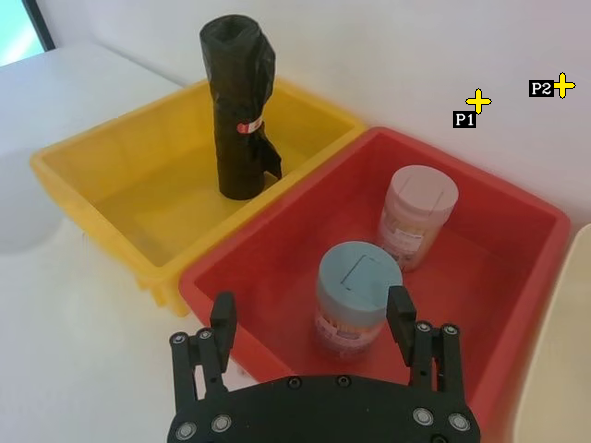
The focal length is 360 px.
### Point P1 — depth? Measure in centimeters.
Approximately 29.8 cm

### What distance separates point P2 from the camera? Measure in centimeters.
Approximately 25.4 cm

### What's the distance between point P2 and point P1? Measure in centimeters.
Approximately 5.8 cm

